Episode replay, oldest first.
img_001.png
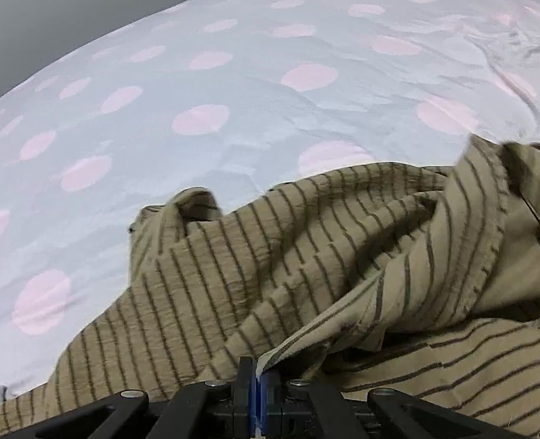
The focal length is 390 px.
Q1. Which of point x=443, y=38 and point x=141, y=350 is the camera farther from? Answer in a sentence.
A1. Between point x=141, y=350 and point x=443, y=38, the one that lies farther from the camera is point x=443, y=38.

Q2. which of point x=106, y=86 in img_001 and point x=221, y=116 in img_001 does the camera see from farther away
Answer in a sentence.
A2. Of point x=106, y=86 in img_001 and point x=221, y=116 in img_001, the camera is farther from point x=106, y=86 in img_001.

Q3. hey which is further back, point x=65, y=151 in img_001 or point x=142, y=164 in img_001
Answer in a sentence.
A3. Of point x=65, y=151 in img_001 and point x=142, y=164 in img_001, the camera is farther from point x=65, y=151 in img_001.

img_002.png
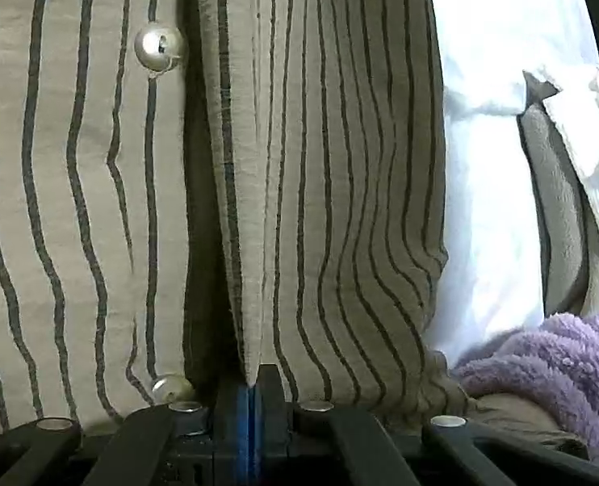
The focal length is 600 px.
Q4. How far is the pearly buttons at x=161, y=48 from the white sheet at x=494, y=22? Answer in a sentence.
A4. The vector from the pearly buttons at x=161, y=48 to the white sheet at x=494, y=22 has a length of 31.9 cm.

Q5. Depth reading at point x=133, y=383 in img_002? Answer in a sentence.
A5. The camera is separated from point x=133, y=383 in img_002 by 12.7 cm.

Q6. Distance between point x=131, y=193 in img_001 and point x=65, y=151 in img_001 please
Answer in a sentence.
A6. Point x=131, y=193 in img_001 and point x=65, y=151 in img_001 sit about 15.3 cm from each other.

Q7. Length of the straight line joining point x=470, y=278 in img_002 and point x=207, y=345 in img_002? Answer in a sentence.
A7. The distance of point x=470, y=278 in img_002 from point x=207, y=345 in img_002 is about 22.2 cm.

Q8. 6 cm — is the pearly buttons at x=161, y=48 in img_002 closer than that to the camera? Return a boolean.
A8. False

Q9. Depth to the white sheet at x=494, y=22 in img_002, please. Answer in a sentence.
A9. The range from the camera to the white sheet at x=494, y=22 in img_002 is 38.6 cm.

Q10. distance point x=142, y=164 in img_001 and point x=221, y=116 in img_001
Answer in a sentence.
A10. A string stretched from point x=142, y=164 in img_001 to point x=221, y=116 in img_001 would measure 8.4 cm.

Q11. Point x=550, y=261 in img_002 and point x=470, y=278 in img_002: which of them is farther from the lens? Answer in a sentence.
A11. Of point x=550, y=261 in img_002 and point x=470, y=278 in img_002, the camera is farther from point x=550, y=261 in img_002.

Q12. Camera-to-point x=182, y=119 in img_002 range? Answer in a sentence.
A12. The estimated depth of point x=182, y=119 in img_002 from the camera is 14.5 cm.

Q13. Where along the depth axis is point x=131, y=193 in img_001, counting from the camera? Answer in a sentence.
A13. The depth of point x=131, y=193 in img_001 is 30.2 cm.

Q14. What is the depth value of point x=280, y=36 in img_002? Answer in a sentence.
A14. Point x=280, y=36 in img_002 sits 16.7 cm from the camera.

